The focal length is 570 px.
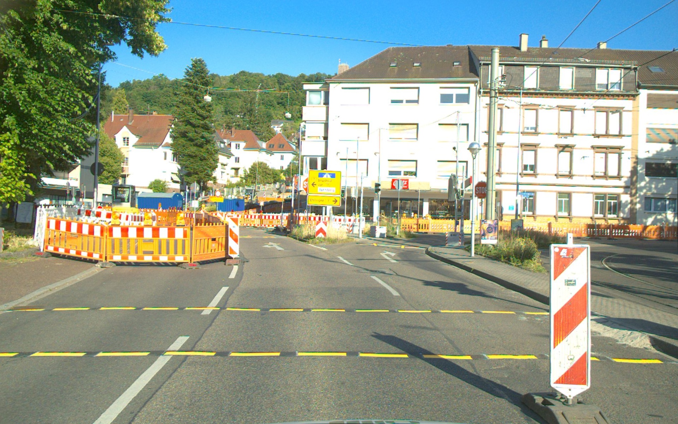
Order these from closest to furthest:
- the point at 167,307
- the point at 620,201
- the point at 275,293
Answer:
1. the point at 167,307
2. the point at 275,293
3. the point at 620,201

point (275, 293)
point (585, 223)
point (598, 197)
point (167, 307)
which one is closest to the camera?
point (167, 307)

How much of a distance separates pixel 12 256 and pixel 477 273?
12.0 m

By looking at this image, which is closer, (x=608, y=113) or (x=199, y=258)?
(x=199, y=258)

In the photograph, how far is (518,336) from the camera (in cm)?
714

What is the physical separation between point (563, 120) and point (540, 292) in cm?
4081

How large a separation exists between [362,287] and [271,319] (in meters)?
3.52

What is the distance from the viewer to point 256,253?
66.5ft

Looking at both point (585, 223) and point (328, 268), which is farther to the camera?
point (585, 223)

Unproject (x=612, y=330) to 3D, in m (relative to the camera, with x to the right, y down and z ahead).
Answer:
(3.61, 1.56, 7.68)

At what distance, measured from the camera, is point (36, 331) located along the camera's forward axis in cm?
715

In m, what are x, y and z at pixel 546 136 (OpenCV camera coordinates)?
(16.94, -5.73, 47.74)

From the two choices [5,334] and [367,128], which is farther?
[367,128]

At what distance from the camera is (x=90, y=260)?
51.6 feet

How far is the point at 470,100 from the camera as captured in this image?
47.9 metres

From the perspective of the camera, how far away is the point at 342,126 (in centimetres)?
4989

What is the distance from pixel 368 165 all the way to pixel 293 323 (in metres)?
42.1

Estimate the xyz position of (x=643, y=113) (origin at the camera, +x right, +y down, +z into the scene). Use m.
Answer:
(24.98, -7.53, 47.66)

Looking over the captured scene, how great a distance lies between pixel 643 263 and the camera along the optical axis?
68.1 ft

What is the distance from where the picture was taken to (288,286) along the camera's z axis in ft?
37.9

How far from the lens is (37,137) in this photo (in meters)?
16.5

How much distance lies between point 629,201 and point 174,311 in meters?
47.1

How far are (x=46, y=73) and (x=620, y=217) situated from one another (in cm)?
4457
